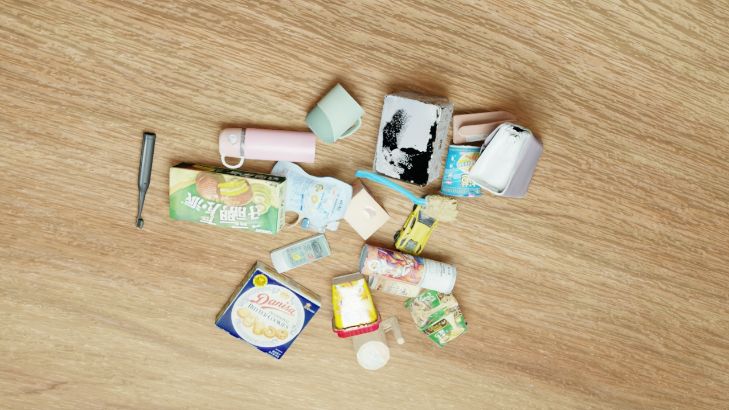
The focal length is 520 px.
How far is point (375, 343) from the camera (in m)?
1.22
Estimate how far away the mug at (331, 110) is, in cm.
110.4
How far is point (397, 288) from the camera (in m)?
1.21
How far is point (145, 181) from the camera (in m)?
1.10
